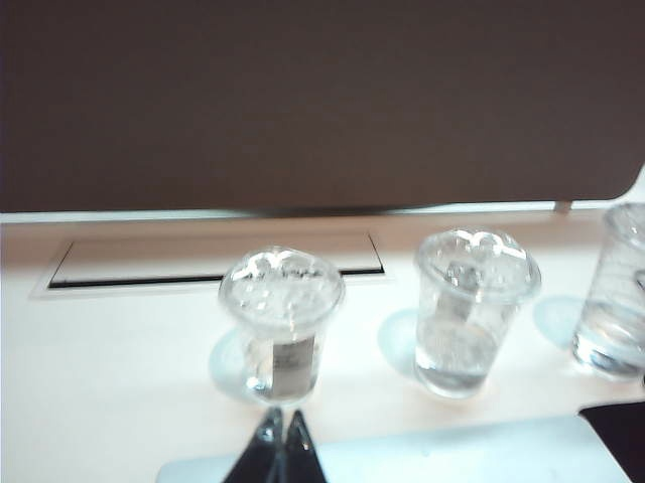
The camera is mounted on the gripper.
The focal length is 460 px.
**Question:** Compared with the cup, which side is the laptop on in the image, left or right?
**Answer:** Right.

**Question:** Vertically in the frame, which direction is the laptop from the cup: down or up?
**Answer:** Down.

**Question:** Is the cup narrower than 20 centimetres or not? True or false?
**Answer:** True.

